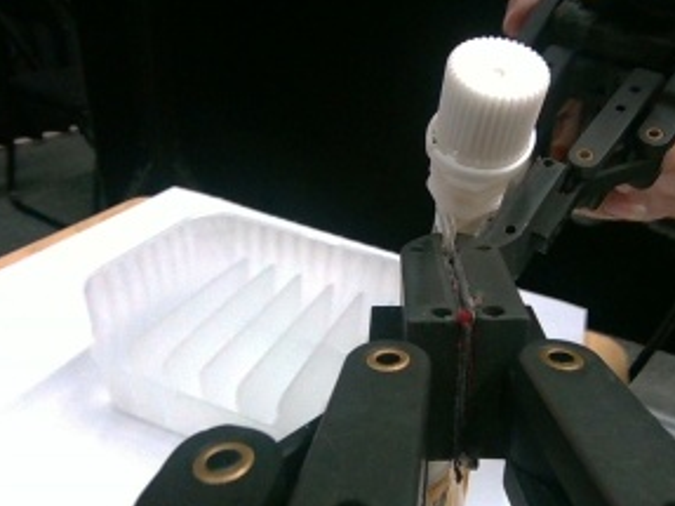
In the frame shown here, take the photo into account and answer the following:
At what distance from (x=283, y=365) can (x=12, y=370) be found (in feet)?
0.638

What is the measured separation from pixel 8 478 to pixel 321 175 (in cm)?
91.5

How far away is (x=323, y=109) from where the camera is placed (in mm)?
1084

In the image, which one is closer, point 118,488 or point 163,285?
point 118,488

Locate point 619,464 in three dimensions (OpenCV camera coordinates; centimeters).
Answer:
(2.8, 2.1, 4.7)

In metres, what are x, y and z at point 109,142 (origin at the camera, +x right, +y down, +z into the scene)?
(-0.620, -0.303, 1.485)

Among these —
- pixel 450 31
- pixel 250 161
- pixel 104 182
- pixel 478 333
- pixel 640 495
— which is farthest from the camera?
pixel 104 182

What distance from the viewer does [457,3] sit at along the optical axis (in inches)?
34.92

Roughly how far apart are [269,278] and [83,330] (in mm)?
151

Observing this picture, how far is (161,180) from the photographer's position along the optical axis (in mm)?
1409

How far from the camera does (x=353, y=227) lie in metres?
1.187

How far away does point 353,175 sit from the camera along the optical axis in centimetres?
112.1

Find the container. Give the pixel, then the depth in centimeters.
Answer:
[224,328], 34.7 centimeters

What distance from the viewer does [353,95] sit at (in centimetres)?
103.8

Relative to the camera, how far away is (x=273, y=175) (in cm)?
122.6

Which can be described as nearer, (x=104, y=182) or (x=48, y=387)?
(x=48, y=387)

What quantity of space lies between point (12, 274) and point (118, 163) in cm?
112.0

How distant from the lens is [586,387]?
5.9cm
